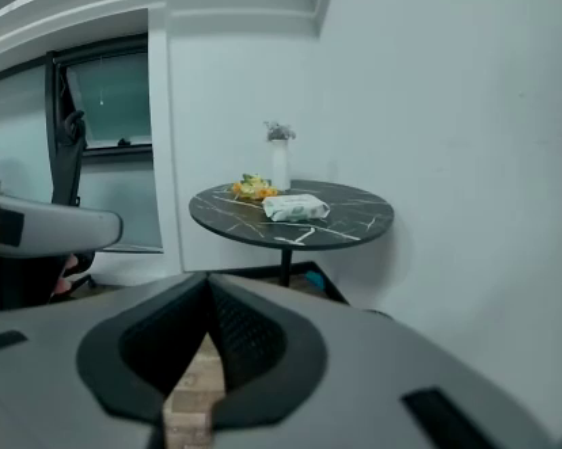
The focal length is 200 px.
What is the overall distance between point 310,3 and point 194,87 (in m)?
0.981

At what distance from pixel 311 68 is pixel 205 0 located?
2.563 feet

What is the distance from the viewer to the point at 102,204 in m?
1.198

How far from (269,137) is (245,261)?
2.773 ft

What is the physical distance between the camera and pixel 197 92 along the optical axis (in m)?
0.901

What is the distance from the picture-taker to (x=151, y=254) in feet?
4.837

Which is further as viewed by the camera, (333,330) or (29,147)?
(29,147)

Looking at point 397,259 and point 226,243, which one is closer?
point 397,259

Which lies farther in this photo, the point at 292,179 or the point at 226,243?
the point at 226,243

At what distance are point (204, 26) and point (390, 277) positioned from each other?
5.235 feet

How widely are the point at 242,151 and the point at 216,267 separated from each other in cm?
79.9

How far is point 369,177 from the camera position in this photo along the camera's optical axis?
963 mm

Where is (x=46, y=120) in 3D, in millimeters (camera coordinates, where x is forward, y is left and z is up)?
(695, 1639, 677)

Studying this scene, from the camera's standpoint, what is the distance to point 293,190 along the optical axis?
0.972 metres

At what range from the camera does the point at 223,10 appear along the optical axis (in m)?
0.750

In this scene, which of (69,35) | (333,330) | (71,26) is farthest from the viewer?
(69,35)

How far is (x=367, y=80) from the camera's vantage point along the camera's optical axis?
2.639 ft

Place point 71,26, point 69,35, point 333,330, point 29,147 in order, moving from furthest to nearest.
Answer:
point 29,147 → point 69,35 → point 71,26 → point 333,330

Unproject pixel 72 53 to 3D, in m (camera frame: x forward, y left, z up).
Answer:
(0.590, 1.385, 1.159)

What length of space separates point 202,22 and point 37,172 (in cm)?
176.8

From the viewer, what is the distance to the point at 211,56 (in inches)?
33.25

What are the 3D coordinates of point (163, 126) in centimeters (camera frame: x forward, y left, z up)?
(87.6, 61.1, 51.5)

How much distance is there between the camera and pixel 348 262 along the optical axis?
1.210 metres
